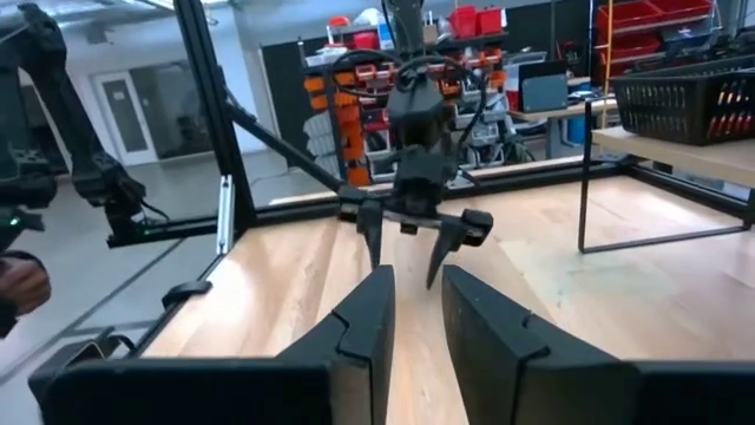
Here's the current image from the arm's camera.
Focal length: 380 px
From the fingertips, how far forward (along the gripper axis) is the black basket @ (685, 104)?
[A] 20.5 cm
[B] 12.4 cm
A

Give the horizontal offset in the image from the fingertips to the black basket.
[A] left: 22.3 cm
[B] right: 22.3 cm
B

Based on the wrist camera, what up or down move of the end effector aligns it with the black basket?
[A] down: 3.2 cm
[B] up: 3.2 cm
B

